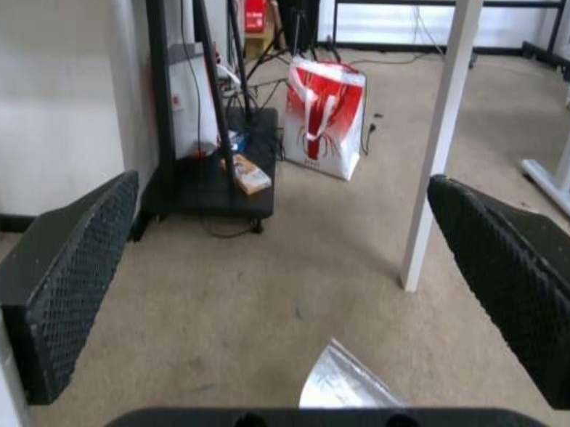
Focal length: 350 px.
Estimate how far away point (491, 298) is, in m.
0.09
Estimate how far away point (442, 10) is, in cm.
265.2
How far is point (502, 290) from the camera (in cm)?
8.8
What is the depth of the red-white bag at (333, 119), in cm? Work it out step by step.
Real span: about 29.1 cm
Opposite edges: (285, 114), (362, 123)
Span in the image = sqrt((362 - 285)^2 + (123 - 114)^2) = 78 px
Depth = focal length * real span / span in the image = 350 * 29.1 / 78 = 130.6 cm
